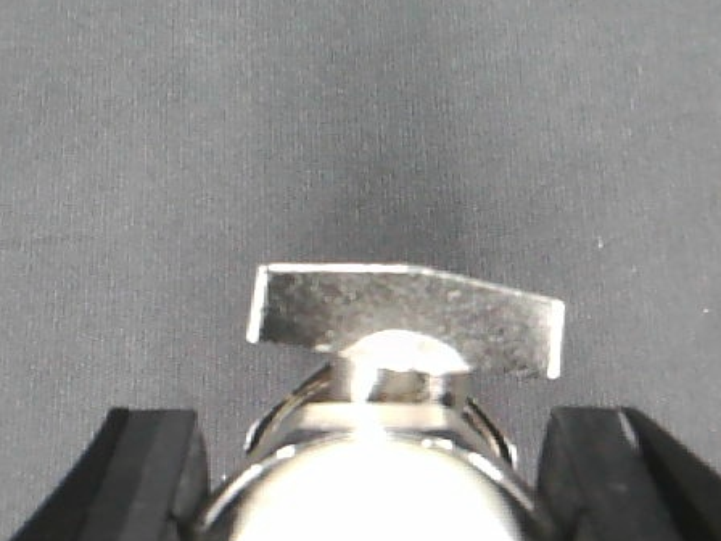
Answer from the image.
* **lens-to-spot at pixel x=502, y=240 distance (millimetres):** 339
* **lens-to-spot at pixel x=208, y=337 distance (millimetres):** 333
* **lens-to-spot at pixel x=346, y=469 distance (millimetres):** 95
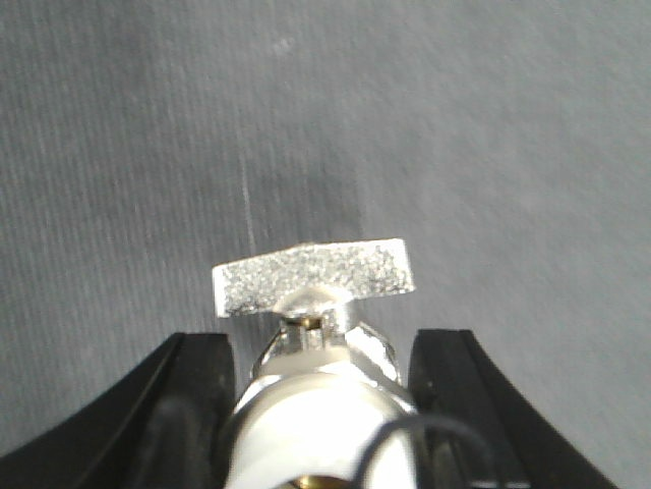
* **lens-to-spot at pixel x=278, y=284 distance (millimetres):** 110
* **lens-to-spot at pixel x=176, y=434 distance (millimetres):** 79
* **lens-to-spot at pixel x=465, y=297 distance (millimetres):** 173
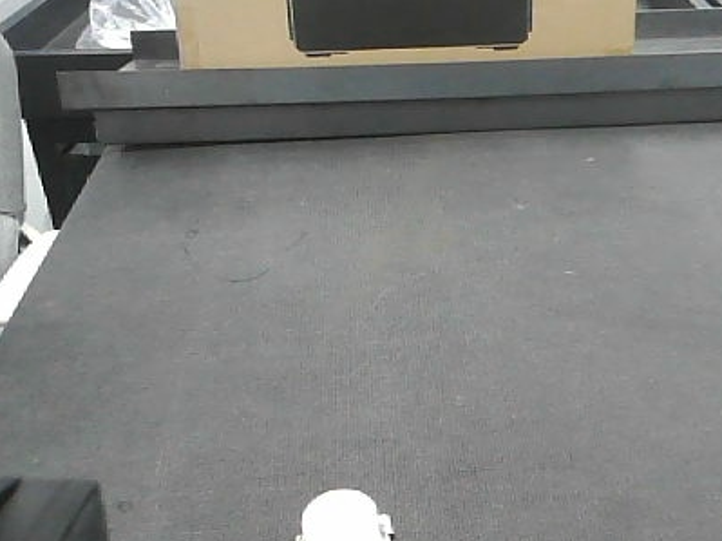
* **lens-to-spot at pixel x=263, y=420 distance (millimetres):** 575
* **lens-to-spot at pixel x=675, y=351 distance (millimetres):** 612
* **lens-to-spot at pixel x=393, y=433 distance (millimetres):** 557
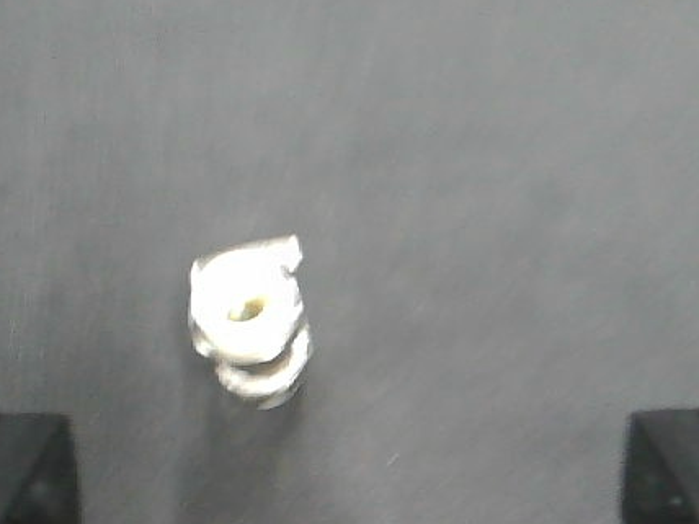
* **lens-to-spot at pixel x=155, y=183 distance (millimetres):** 425
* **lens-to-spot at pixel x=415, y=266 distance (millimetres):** 404
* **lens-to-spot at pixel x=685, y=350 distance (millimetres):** 386
